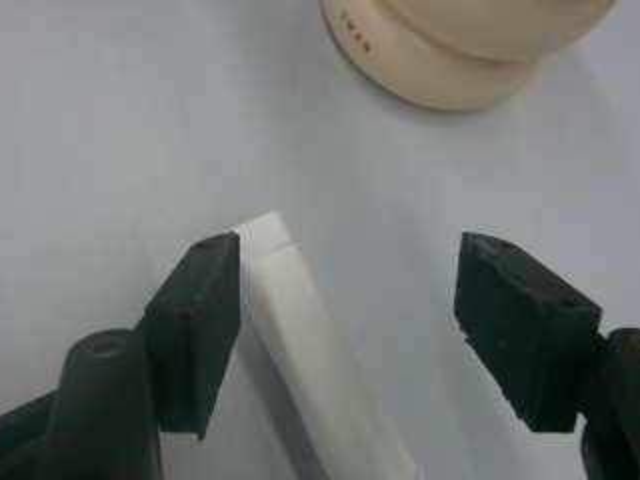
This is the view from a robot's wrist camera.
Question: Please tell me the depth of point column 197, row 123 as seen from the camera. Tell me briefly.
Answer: Somewhere near 0.155 metres.

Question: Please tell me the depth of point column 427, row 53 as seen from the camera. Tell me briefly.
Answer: Somewhere near 0.153 metres.

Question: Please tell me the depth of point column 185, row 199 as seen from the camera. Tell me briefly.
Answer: Somewhere near 0.147 metres.

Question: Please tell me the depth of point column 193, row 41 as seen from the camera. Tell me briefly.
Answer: Somewhere near 0.164 metres.

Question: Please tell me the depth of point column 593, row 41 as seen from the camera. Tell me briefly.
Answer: Somewhere near 0.230 metres.

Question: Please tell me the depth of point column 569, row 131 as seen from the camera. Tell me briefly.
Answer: Somewhere near 0.206 metres.

